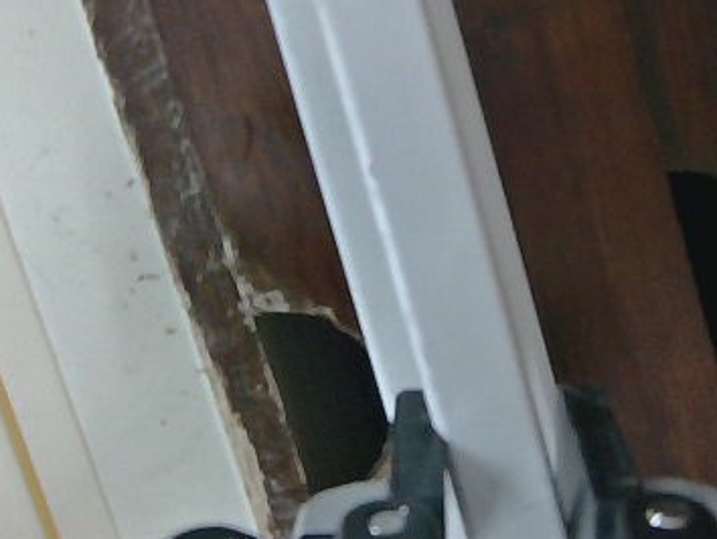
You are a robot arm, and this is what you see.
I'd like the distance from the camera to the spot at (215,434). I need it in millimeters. ~193 millimeters
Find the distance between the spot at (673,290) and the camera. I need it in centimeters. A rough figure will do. ~18 centimeters
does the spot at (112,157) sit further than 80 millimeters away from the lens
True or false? True
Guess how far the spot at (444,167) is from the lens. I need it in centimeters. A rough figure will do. ~14 centimeters
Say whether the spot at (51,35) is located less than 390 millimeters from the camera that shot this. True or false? True
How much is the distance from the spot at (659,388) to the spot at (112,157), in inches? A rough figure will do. ~5 inches
